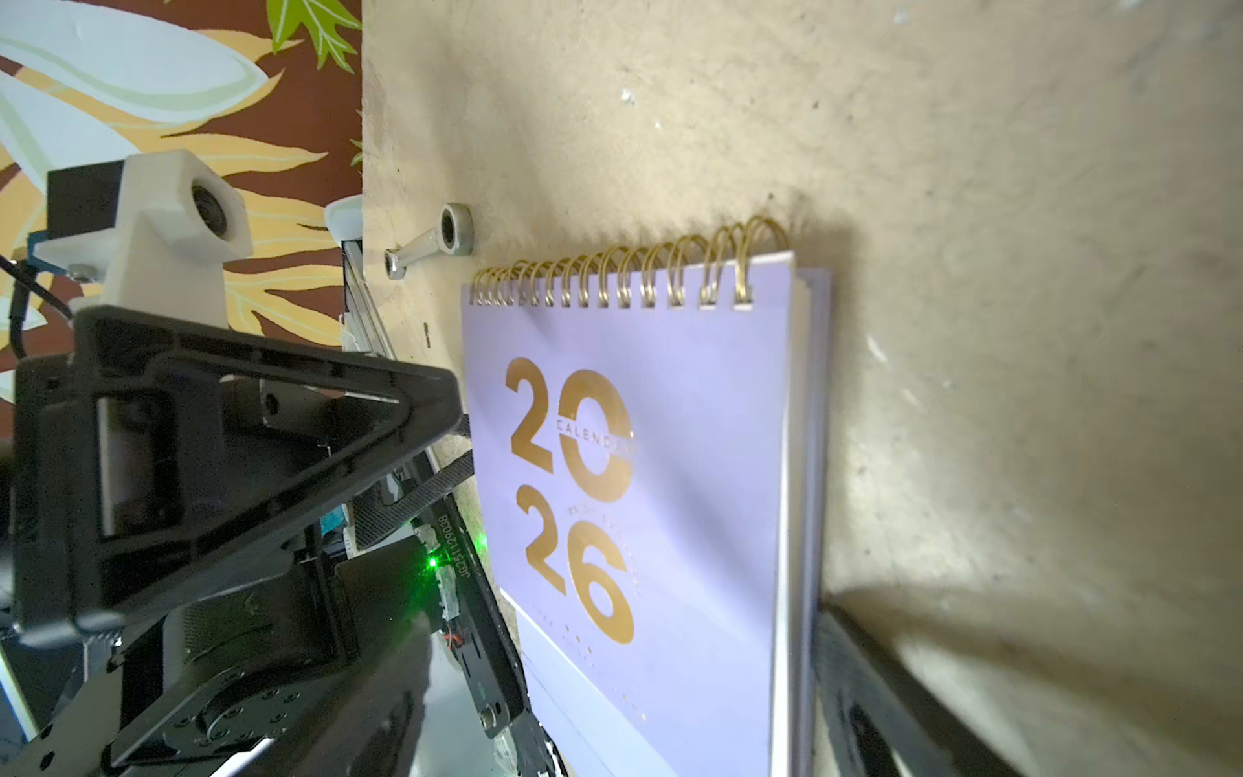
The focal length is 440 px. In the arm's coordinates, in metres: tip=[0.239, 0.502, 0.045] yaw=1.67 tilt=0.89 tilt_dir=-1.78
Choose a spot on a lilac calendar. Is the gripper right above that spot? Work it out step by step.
Lilac calendar: at (646, 485)
Spot straight below the gripper: (688, 591)
Gap right in the picture ≈ -0.014 m
Gap up in the picture ≈ 0.021 m
Picture right, in the arm's axes = (cos(yaw), sin(yaw)) = (cos(1.67), sin(1.67)) = (-0.099, 0.995)
Picture up, in the arm's axes = (-sin(yaw), cos(yaw)) = (-0.995, -0.099)
Move = gap right · picture right + gap up · picture up = -0.014 · (-0.099, 0.995) + 0.021 · (-0.995, -0.099) = (-0.020, -0.016) m
Goal = tip + move = (0.239, 0.502) + (-0.020, -0.016) = (0.219, 0.486) m
Length of the move = √((-0.020)² + (-0.016)²) = 0.026 m
Lined up (within 0.02 m)? 0.026 ≥ 0.02, so no
